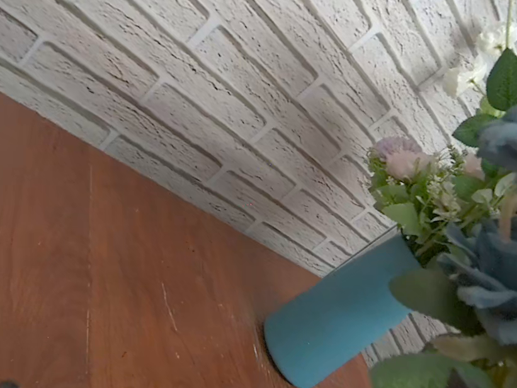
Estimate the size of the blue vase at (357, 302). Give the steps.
Actual span: about 21.1 cm
Opposite edges: (273, 363), (416, 261)
Span in the image = sqrt((416 - 273)^2 + (363 - 261)^2) = 176 px
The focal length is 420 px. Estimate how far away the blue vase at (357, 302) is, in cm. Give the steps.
Depth = focal length * actual span / span in the image = 420 * 21.1 / 176 = 50.4 cm
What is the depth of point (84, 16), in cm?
46.0
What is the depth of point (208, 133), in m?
0.605
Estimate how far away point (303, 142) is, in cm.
66.8
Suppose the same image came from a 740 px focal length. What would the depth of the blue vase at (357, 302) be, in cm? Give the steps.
Depth = focal length * actual span / span in the image = 740 * 21.1 / 176 = 88.7 cm
